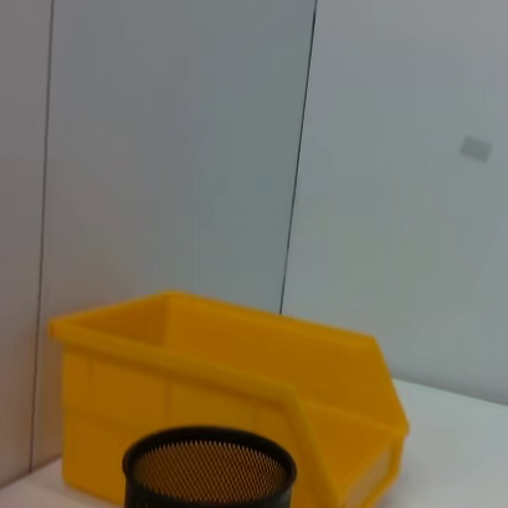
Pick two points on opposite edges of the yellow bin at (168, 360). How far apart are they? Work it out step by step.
True size ≈ 23.7 cm
Edge pixels: (64, 385), (398, 464)
Apparent size = √((398 − 64)² + (464 − 385)²) = 343 px
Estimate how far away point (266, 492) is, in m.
0.391
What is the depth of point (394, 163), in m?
0.825
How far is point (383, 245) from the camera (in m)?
0.844
